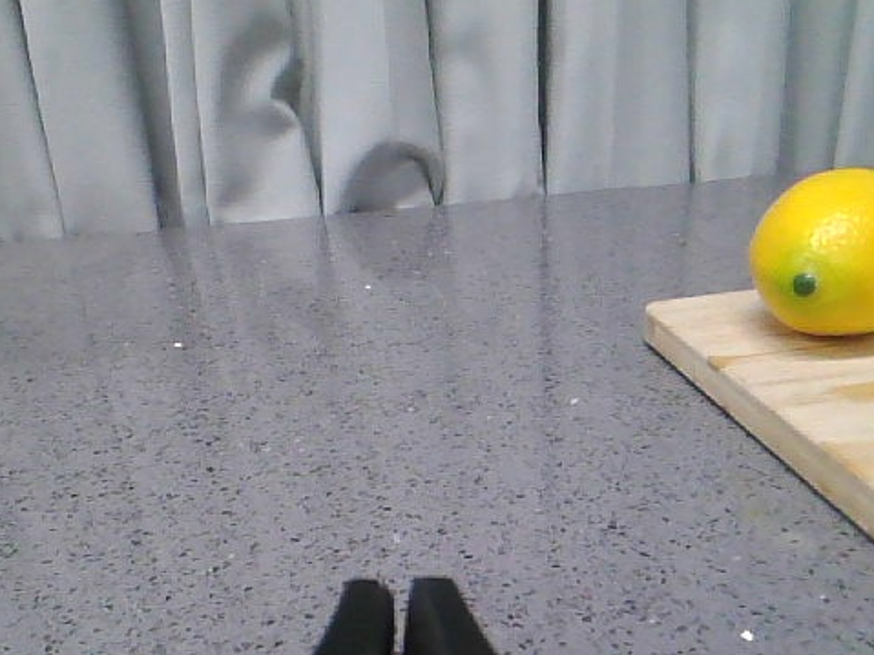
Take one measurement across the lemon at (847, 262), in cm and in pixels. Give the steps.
Real span ≈ 6.4 cm
Opposite edges: (847, 168), (847, 334)
Span in pixels = 334 − 168 = 166 px
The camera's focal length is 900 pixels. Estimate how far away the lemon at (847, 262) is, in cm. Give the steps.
Distance = focal length × real span / span in pixels = 900 × 6.4 / 166 = 34.7 cm
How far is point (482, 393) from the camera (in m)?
0.383
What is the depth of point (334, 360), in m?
0.432
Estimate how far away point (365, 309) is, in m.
0.501
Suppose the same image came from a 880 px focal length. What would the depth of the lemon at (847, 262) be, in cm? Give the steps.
Distance = focal length × real span / span in pixels = 880 × 6.4 / 166 = 33.9 cm
